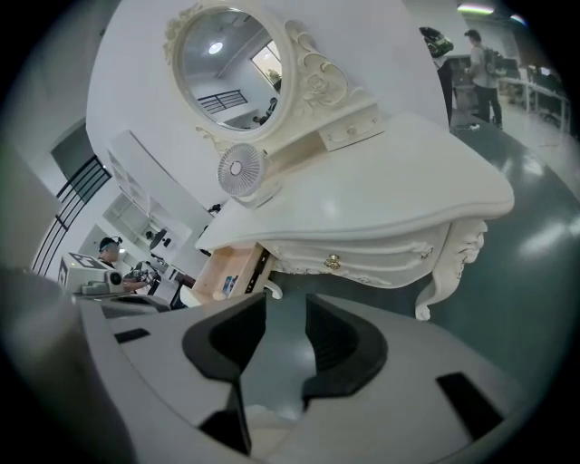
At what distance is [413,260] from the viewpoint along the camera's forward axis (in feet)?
0.567

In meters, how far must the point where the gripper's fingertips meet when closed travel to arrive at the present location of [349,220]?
0.130

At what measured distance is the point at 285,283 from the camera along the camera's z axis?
1131 mm

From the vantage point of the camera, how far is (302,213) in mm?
251

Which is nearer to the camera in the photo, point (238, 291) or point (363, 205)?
point (363, 205)

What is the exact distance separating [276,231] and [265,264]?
178mm

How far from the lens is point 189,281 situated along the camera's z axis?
2.207 m

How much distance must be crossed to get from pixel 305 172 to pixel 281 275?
39.94 inches

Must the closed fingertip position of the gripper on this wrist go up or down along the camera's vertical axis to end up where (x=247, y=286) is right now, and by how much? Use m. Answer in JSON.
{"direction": "down", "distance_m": 0.101}

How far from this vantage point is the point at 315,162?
0.376 meters

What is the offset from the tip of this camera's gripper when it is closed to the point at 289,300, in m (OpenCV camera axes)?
(0.016, 0.494, 0.899)

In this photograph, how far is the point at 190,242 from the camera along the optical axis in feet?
3.507

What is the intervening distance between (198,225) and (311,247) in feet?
4.041

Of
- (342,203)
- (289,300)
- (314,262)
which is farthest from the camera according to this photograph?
(289,300)

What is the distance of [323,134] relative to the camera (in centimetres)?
33.0

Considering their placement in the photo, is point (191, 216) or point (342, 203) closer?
point (342, 203)

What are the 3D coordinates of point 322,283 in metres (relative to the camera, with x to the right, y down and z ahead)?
(0.243, 0.379, 0.936)

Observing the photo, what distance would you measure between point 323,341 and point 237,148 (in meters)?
0.423

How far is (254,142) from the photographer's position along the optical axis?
20.29 inches

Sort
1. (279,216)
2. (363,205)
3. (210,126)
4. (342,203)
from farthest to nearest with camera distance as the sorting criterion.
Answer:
(210,126) → (279,216) → (342,203) → (363,205)

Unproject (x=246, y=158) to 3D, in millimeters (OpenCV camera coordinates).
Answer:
(-107, -187, 320)

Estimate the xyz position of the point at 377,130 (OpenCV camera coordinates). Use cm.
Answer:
(22.7, -25.7, 26.6)

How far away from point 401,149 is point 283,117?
0.402 meters

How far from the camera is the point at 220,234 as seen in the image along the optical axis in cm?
48.9

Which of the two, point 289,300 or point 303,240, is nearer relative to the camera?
point 303,240

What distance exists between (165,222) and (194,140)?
1332 millimetres

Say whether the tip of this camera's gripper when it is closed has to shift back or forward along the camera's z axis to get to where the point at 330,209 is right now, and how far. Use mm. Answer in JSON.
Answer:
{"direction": "forward", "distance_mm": 105}
